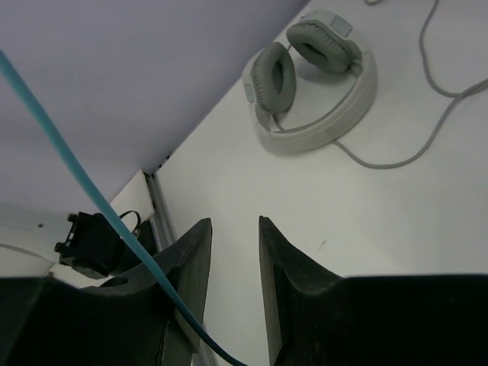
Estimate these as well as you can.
Prompt: Horizontally, is the gripper to the left or right of the headphones in the frame?
Response: left

Prompt: Judging by the camera view, is the earcup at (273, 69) within 300 millimeters of the gripper's fingertips, straight-line? Answer yes or no.
Response: No

